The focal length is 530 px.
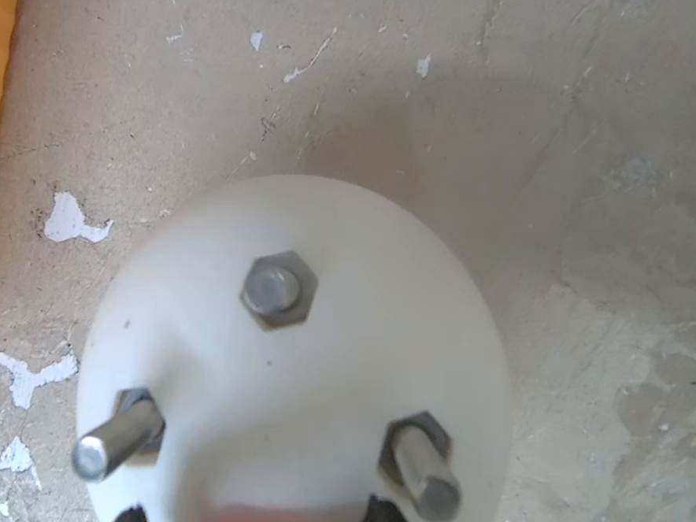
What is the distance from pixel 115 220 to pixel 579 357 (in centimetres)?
19.4

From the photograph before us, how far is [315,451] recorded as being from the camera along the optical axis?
10.2 centimetres

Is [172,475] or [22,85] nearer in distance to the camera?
[172,475]

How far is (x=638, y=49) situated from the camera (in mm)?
231

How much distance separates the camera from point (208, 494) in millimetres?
99

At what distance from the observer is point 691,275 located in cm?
22.8

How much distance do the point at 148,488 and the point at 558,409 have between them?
169 millimetres

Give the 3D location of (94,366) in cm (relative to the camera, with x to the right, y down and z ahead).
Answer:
(-5.8, 2.3, 11.4)

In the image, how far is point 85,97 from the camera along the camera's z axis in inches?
8.56

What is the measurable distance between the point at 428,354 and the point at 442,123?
13.2cm

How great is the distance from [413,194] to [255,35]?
93 millimetres

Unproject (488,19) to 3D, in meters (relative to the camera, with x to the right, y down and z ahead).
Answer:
(0.056, -0.093, 0.229)

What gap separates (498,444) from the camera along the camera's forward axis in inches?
5.02

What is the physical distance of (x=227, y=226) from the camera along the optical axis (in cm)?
11.9

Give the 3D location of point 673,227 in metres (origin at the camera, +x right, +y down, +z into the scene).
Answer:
(0.121, -0.013, 0.228)

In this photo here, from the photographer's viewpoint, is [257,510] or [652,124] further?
[652,124]

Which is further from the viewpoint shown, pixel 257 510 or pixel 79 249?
pixel 79 249

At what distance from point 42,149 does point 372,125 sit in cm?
14.6

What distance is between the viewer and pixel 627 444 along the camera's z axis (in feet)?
0.734

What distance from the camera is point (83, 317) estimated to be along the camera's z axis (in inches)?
8.44

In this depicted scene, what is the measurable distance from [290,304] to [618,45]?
19.2 cm
